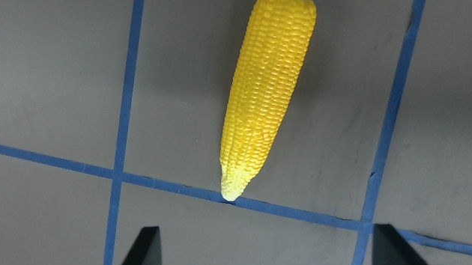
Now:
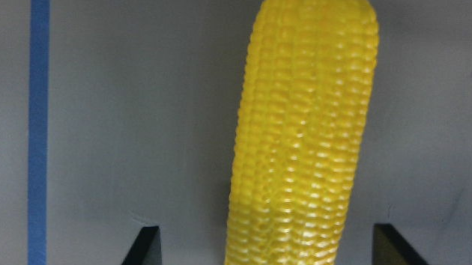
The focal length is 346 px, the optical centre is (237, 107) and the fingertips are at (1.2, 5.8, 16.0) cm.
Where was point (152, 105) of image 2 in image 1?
[196, 42]
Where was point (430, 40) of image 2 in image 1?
[354, 26]
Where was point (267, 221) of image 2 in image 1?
[244, 102]
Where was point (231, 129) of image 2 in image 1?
[235, 60]
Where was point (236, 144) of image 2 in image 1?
[236, 66]
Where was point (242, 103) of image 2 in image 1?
[242, 46]
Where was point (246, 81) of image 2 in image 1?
[245, 34]
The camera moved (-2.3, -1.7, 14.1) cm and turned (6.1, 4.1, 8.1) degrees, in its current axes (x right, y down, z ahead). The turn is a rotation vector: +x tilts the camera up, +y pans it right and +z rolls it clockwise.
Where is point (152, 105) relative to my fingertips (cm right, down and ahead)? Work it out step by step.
Match in image 1: (196, 42)
Lens distortion: small
Corrected for the turn = (196, 42) rotated by (-6.1, -4.1, -8.1) degrees = (165, 87)
Disparity in y = 87 − 105 = -18 px
Pixels from centre = 87 − 107 = -20 px
Depth = (focal length × move down − pixels from centre × move ahead) ÷ disparity = (346 × (-1.7) − (-20) × 14.1) ÷ (-18) = (-588.2 − (-282)) ÷ (-18) = -306.2 ÷ (-18) = 17.0 cm
Right of the camera = (x − centre x) × depth ÷ focal length = (152 − 237) × 17.0 ÷ 346 = -4.2 cm
Down from the camera = (y − centre y) × depth ÷ focal length = (105 − 107) × 17.0 ÷ 346 = -0.1 cm
From the fingertips = (right, down, depth) − fingertips = (-4.2, -0.1, 17.0) − (1.2, 5.8, 16.0) = (-5.4, -5.9, 1.0) cm
If I closed now, would that point be between the fingertips? no
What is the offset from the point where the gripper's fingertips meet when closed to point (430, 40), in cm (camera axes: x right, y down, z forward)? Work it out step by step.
Match in image 1: (354, 26)
Lens distortion: small
Corrected for the turn = (354, 26) rotated by (-6.1, -4.1, -8.1) degrees = (316, 52)
Disparity in x = 316 − 430 = -114 px
Pixels from centre = 316 − 237 = 79 px
Depth = (focal length × move right − pixels from centre × move ahead) ÷ disparity = (346 × (-2.3) − 79 × 14.1) ÷ (-114) = (-795.8 − 1113.9) ÷ (-114) = -1909.7 ÷ (-114) = 16.8 cm
Right of the camera = (x − centre x) × depth ÷ focal length = (430 − 237) × 16.8 ÷ 346 = 9.4 cm
Down from the camera = (y − centre y) × depth ÷ focal length = (40 − 107) × 16.8 ÷ 346 = -3.3 cm
From the fingertips = (right, down, depth) − fingertips = (9.4, -3.3, 16.8) − (1.2, 5.8, 16.0) = (8.2, -9.1, 0.8) cm
If I closed now, would that point be between the fingertips? no
